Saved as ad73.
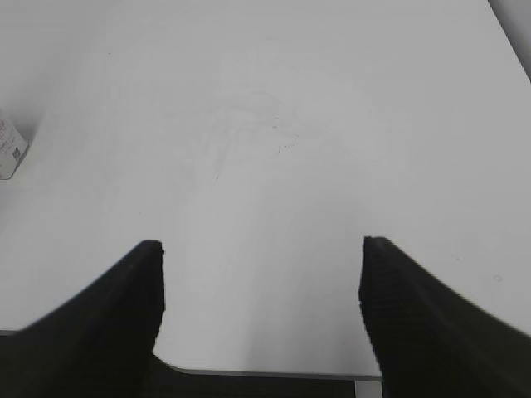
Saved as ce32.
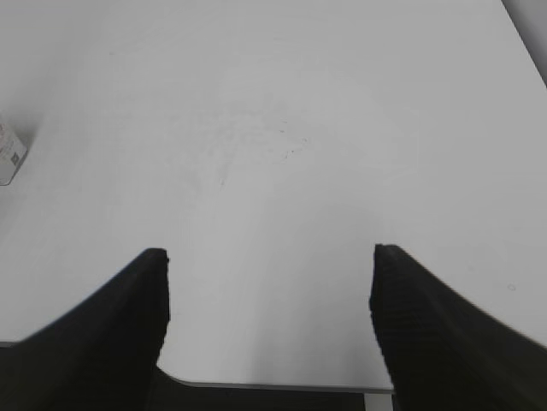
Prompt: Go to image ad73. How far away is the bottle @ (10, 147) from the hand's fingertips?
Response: approx 41.4cm

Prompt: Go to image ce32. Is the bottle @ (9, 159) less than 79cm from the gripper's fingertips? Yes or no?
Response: Yes

